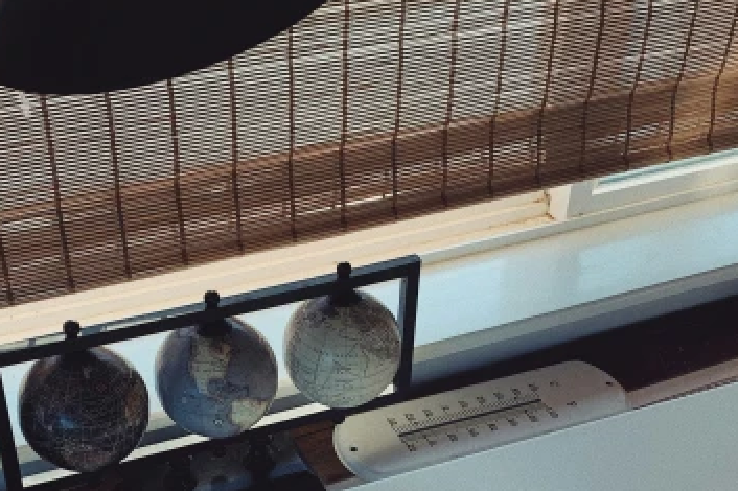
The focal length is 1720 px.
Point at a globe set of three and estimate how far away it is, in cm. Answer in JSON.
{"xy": [208, 377], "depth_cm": 97.6}
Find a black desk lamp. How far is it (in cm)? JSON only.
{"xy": [82, 19], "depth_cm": 69.1}
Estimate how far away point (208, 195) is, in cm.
108.0
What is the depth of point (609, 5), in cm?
111.4
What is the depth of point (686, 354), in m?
1.255
